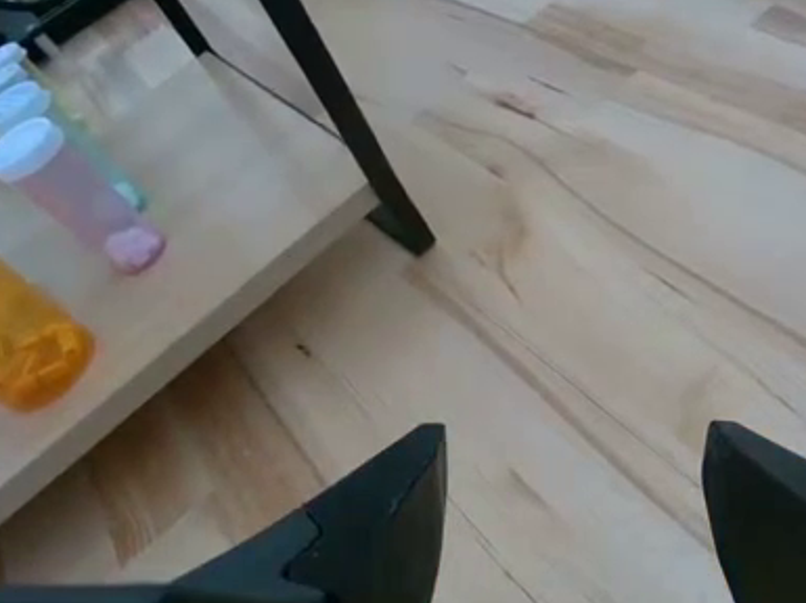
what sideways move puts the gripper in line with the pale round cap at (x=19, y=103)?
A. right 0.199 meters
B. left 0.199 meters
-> B
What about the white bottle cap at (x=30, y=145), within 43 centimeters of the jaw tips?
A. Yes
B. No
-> A
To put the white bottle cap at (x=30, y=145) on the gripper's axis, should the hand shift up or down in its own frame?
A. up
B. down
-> A
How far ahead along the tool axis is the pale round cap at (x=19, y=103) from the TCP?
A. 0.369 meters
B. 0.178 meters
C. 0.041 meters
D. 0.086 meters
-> B
